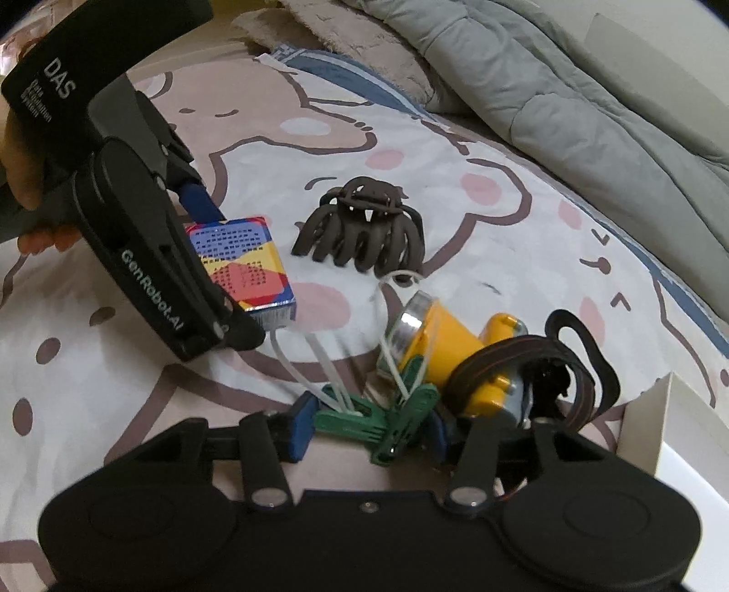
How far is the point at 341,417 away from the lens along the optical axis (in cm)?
12.9

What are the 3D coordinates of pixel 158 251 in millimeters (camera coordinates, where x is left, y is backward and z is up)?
(66, -90, 20)

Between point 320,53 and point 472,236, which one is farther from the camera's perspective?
point 320,53

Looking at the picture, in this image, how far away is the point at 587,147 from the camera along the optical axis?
0.396m

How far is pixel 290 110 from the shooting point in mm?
366

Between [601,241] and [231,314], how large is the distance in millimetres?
345

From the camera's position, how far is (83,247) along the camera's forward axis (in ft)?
0.584

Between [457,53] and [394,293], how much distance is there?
1.510 ft

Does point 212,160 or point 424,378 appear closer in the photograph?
point 424,378

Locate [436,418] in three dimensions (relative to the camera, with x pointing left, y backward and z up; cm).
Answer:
(-2.1, -10.8, -3.4)

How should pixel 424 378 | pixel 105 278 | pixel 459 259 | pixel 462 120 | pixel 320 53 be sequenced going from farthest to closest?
pixel 462 120 > pixel 320 53 > pixel 459 259 > pixel 105 278 > pixel 424 378

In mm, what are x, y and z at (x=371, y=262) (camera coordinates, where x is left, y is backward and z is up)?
(0, -213, 34)

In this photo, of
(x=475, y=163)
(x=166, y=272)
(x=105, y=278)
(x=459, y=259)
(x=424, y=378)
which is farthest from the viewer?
(x=475, y=163)

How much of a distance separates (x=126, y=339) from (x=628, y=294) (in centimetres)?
40.3

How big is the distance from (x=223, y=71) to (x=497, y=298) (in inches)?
19.84

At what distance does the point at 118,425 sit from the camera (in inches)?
4.87

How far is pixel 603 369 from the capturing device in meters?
0.143

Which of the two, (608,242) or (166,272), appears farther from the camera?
(608,242)

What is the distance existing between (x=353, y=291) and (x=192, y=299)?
0.391 ft

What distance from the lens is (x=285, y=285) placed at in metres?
0.184

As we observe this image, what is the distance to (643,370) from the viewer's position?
21.9 cm

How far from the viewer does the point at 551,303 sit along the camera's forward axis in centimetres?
24.1

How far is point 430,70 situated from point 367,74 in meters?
0.129
